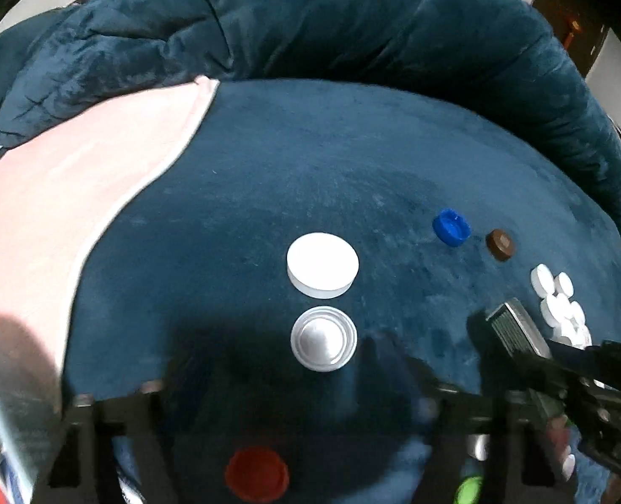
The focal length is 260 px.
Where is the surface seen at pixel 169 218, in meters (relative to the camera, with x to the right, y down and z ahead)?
(-0.090, -0.022, 0.148)

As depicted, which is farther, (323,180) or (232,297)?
(323,180)

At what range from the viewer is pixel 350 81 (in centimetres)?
27.5

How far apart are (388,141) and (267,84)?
15.5 cm

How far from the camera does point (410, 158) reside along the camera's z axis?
8.26 inches

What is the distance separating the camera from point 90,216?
0.139 meters

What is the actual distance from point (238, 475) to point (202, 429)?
2.8cm

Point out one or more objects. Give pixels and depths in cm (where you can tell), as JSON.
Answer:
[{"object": "pale sheet", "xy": [71, 197]}, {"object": "packet", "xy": [514, 328], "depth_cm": 11.0}, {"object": "ribbed silver-white cap", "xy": [324, 338], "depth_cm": 12.1}, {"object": "flat white lid", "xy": [322, 264], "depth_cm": 13.4}, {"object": "red cap", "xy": [257, 473], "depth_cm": 8.0}]

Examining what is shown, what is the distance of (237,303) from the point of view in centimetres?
12.7

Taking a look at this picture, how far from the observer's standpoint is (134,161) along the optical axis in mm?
172

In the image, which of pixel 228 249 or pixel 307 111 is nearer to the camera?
pixel 228 249

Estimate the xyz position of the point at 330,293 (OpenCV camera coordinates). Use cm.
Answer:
(1.0, 2.1, 12.9)

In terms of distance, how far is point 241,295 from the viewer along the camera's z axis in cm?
13.0

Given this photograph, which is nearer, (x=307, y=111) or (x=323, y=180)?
(x=323, y=180)

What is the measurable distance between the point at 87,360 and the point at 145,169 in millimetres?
145

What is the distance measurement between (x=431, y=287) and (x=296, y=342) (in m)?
0.089

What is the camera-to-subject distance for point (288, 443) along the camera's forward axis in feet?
0.313

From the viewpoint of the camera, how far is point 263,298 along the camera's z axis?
0.131 metres
